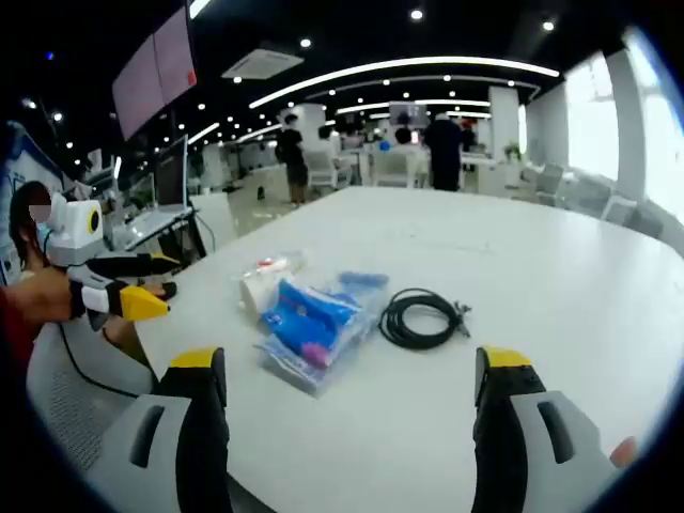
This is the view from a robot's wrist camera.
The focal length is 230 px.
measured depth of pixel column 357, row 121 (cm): 313
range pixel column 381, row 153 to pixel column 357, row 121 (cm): 116
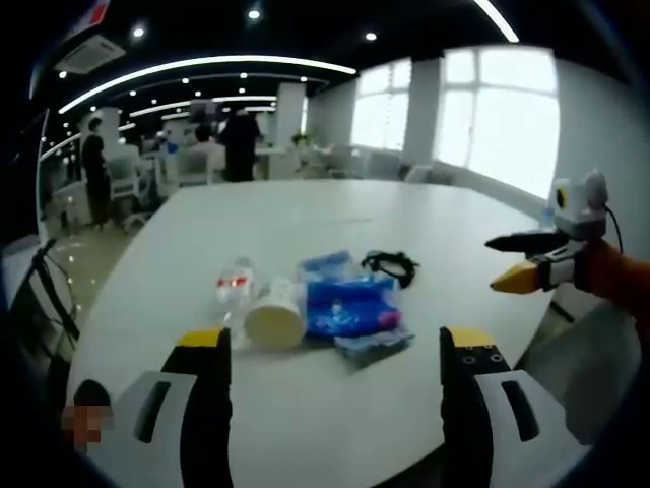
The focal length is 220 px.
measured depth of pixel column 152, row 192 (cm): 231
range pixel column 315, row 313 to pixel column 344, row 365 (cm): 8
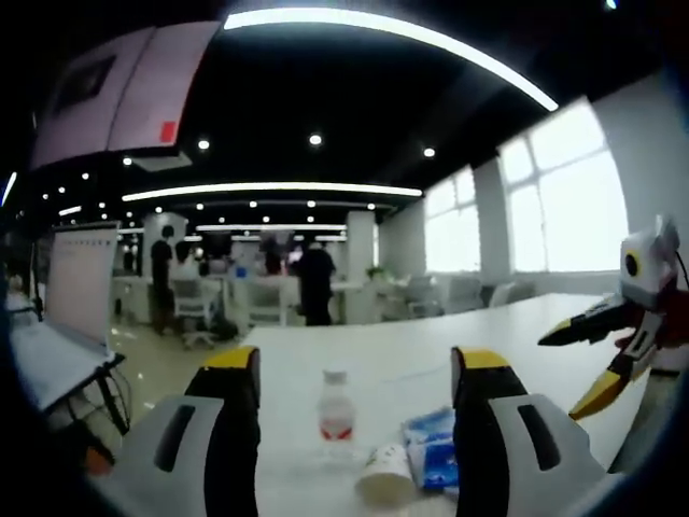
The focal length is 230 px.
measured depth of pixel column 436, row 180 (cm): 435
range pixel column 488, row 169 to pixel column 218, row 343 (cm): 471
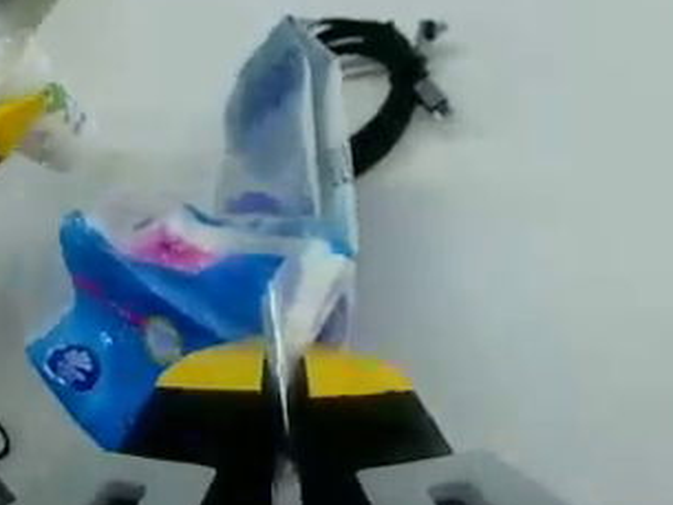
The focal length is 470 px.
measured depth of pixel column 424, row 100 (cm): 21
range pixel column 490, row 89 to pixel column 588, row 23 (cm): 7
